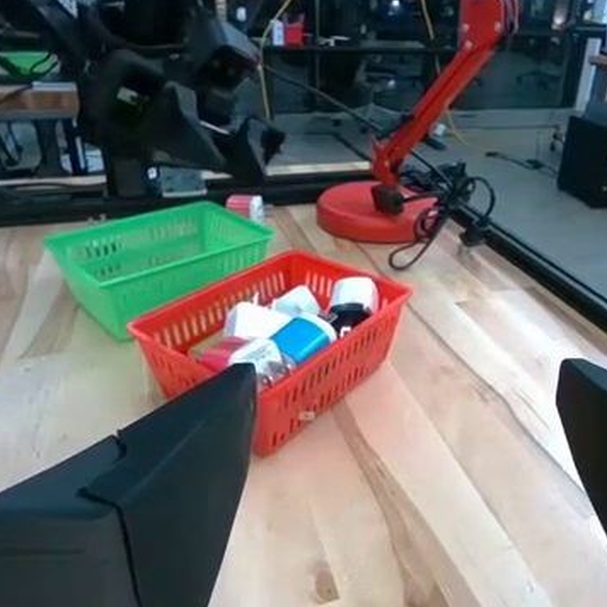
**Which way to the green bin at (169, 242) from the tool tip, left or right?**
From what I can see, left.

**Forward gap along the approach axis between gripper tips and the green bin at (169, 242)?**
Around 398 mm forward.

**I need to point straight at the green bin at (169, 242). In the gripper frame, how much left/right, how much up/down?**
It's 196 mm left and 73 mm down in the gripper's frame.

